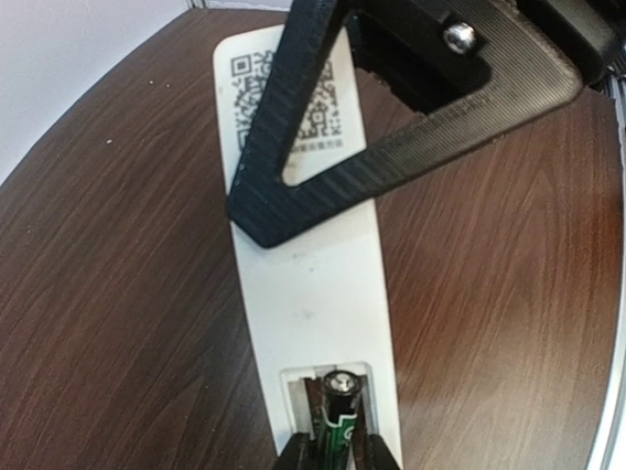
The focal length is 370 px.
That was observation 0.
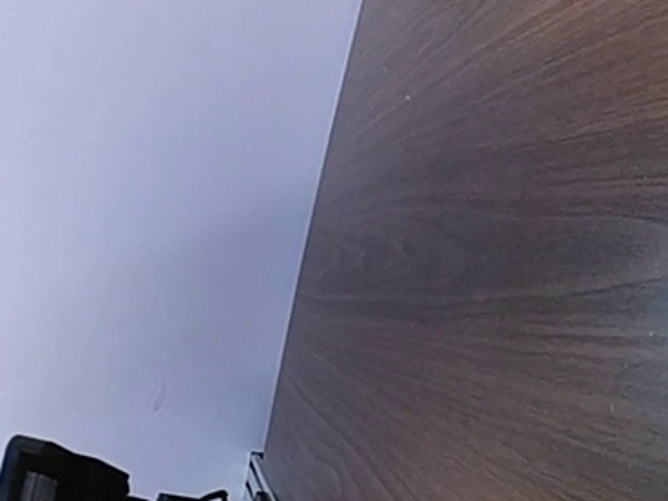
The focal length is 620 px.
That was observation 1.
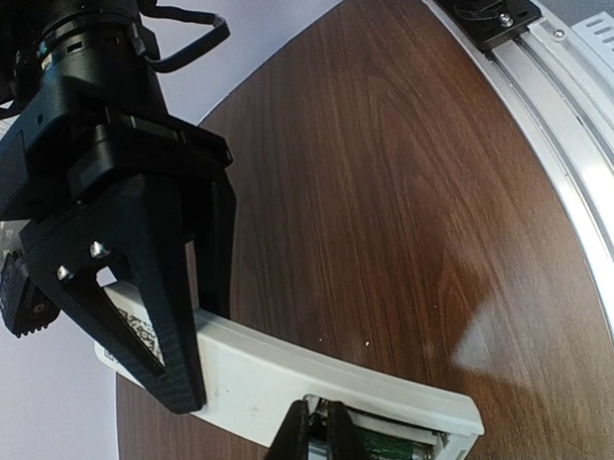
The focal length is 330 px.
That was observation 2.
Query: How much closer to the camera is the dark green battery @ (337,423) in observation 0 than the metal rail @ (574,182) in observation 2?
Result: 7.4 cm
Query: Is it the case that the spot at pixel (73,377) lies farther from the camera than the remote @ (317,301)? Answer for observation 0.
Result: Yes
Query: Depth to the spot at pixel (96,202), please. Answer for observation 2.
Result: Approximately 8.2 cm
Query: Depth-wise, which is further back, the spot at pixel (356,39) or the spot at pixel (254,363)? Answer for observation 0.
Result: The spot at pixel (254,363)
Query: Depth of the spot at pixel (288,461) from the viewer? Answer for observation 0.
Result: Approximately 7.3 cm
